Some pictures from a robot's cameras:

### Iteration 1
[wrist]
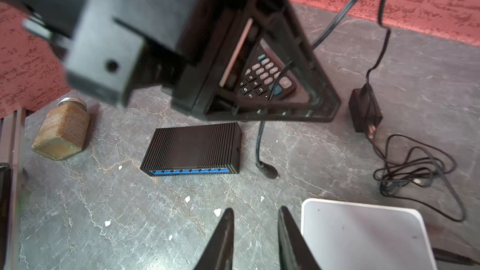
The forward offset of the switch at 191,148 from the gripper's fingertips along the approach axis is 154mm.

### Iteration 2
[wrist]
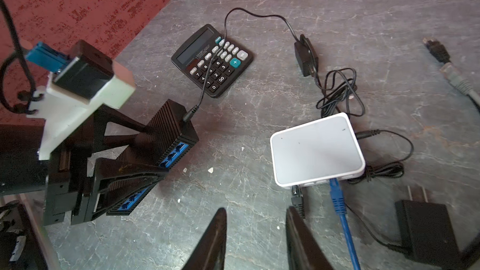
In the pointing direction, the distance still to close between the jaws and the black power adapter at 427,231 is 39mm.
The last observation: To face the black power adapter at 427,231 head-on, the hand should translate 161mm right and 76mm down.

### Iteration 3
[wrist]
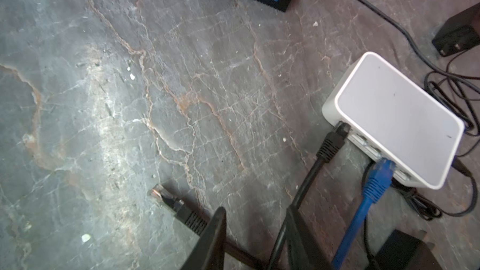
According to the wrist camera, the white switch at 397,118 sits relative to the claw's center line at 17mm up.
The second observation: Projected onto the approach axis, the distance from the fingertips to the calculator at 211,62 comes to 320mm.
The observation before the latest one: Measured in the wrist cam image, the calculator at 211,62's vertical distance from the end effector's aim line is 11mm up.

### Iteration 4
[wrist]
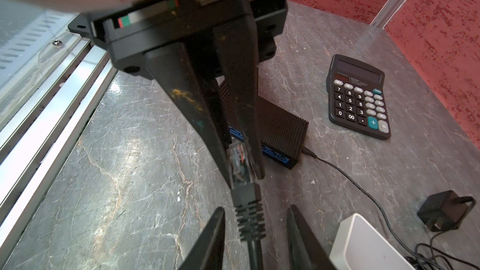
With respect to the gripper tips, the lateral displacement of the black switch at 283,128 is 44mm right.
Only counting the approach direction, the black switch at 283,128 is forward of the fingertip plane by 153mm.

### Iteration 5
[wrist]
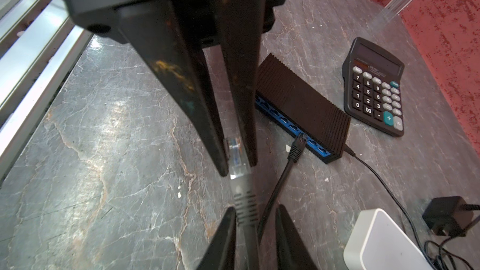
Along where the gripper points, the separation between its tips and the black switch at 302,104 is 148mm.

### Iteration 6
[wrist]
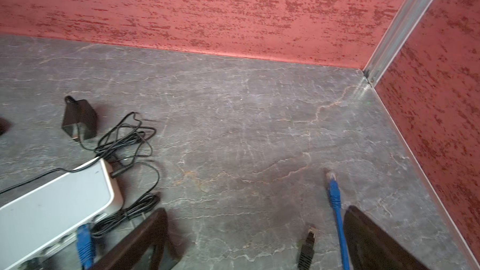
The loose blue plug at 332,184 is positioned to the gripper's right.
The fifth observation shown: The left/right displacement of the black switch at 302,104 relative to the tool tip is 65mm right.
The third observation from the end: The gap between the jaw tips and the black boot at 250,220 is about 15mm.
